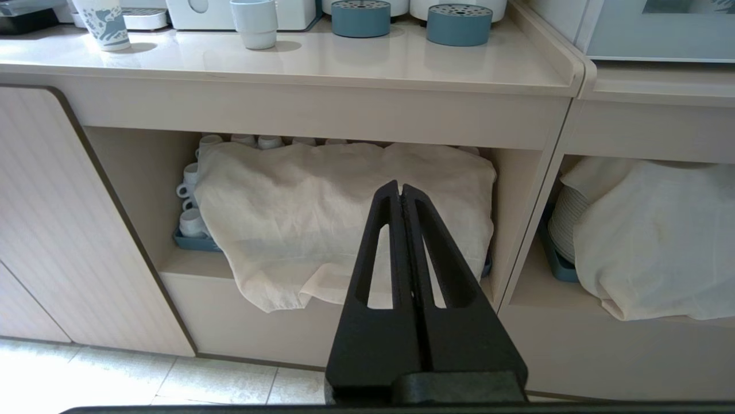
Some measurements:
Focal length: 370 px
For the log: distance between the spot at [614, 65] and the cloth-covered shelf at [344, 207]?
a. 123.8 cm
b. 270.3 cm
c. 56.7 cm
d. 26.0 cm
c
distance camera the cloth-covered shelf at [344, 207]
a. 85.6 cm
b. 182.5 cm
a
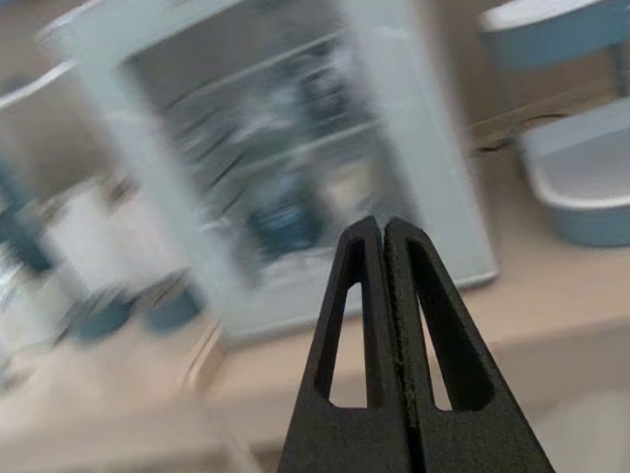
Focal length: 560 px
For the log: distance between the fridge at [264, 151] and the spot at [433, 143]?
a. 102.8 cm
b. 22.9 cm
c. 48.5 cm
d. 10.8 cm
b
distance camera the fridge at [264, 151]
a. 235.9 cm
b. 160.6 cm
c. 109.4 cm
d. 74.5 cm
d
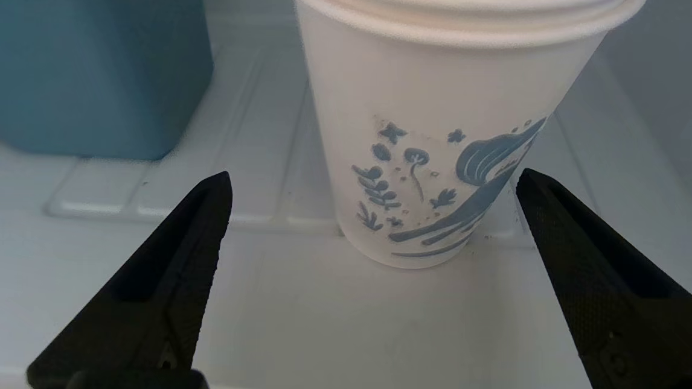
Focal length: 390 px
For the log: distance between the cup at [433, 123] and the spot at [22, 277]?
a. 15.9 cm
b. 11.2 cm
a
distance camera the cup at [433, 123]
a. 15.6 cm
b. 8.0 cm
b
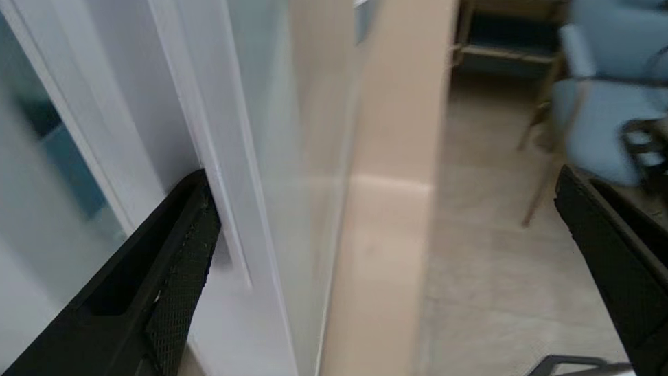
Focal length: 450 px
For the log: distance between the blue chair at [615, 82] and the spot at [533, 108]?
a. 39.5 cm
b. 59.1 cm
b
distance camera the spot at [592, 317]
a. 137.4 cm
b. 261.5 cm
a
